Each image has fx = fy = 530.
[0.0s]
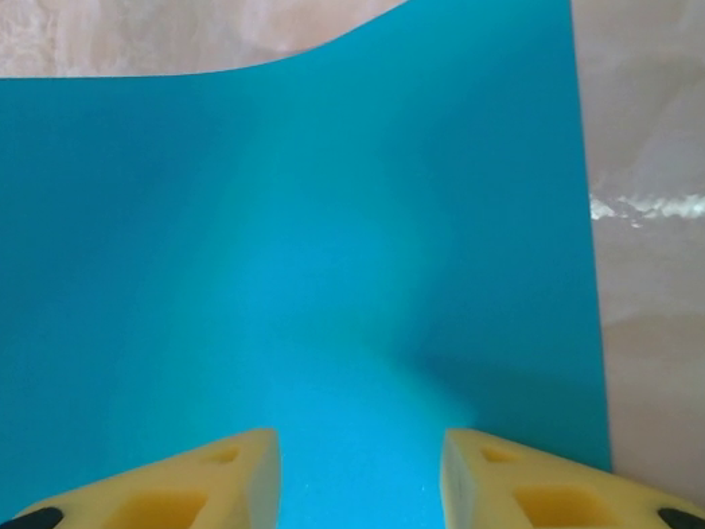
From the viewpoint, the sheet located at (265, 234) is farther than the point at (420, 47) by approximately 4.1cm.
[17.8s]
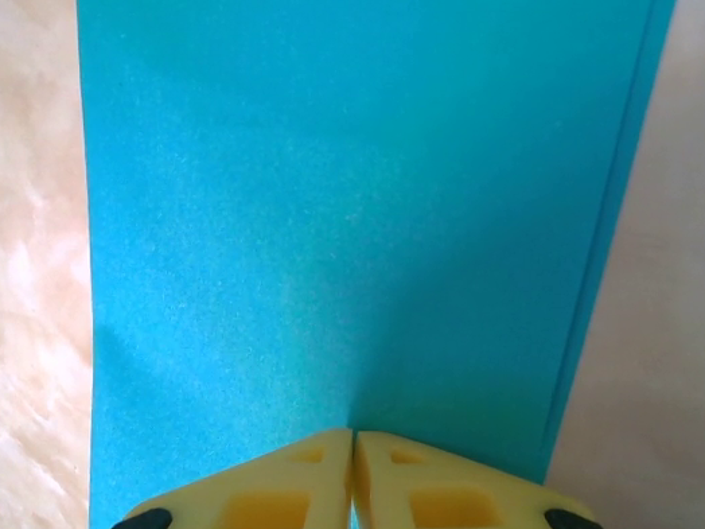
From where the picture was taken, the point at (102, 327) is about 12.2cm away.
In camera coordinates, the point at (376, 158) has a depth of 7.5cm.
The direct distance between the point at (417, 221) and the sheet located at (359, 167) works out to 1.2cm.
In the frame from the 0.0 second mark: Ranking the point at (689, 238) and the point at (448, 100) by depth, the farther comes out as the point at (448, 100).
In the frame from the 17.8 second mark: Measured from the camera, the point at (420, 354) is 8.0cm away.
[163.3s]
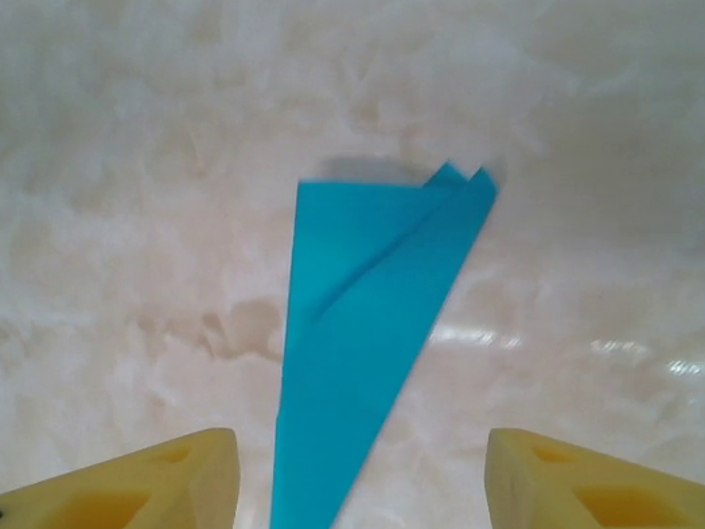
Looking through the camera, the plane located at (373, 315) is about 21.7cm away.
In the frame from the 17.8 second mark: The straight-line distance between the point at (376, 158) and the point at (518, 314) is 2.9cm.
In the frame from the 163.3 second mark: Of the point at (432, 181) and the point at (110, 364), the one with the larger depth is the point at (110, 364).
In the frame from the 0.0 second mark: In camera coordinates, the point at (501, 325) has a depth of 8.8cm.
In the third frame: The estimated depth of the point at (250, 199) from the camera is 23.8cm.
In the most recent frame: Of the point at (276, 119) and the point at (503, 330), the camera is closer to the point at (503, 330).
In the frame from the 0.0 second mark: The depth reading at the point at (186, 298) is 14.8cm.
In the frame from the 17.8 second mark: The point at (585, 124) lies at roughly 6.0cm from the camera.
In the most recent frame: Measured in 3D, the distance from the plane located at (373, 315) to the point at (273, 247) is 5.4cm.
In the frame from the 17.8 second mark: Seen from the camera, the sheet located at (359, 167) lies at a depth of 7.6cm.
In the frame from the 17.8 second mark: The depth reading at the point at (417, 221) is 7.4cm.
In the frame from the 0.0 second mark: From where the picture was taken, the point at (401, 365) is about 10.8cm away.
